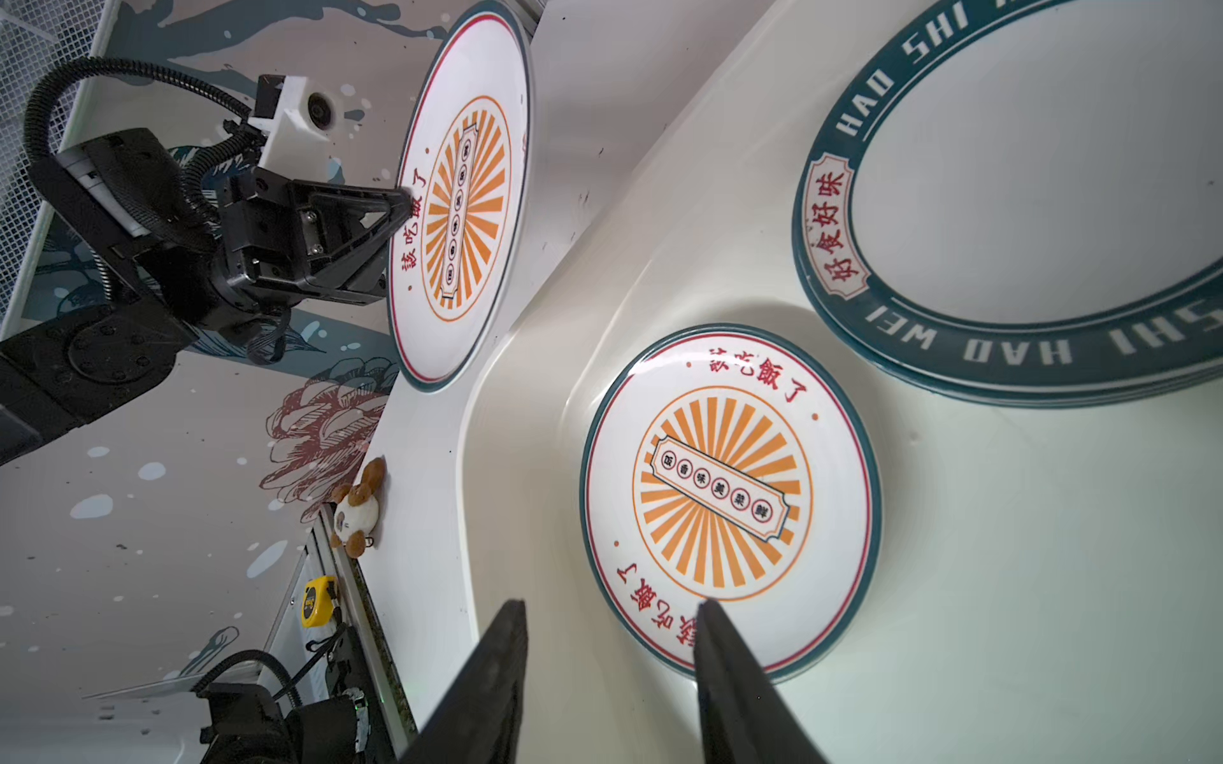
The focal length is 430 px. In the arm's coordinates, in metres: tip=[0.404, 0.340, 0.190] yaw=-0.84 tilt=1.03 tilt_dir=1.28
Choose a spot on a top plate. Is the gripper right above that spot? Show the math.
Top plate: at (465, 149)
Where the gripper would land: (816, 578)
Error right in the image ≈ -0.110 m
Error up in the image ≈ 0.207 m
Image right, in the arm's axes = (cos(yaw), sin(yaw)) = (cos(-0.84), sin(-0.84)) = (0.667, -0.745)
Image up, in the arm's axes = (-sin(yaw), cos(yaw)) = (0.745, 0.667)
Move = error right * image right + error up * image up = -0.110 * (0.667, -0.745) + 0.207 * (0.745, 0.667) = (0.081, 0.220) m
Goal = tip + move = (0.404, 0.340) + (0.081, 0.220) = (0.485, 0.560) m
Length of the move = sqrt(0.081^2 + 0.220^2) = 0.234 m
Lined up (within 0.02 m)? 0.234 >= 0.02, so no
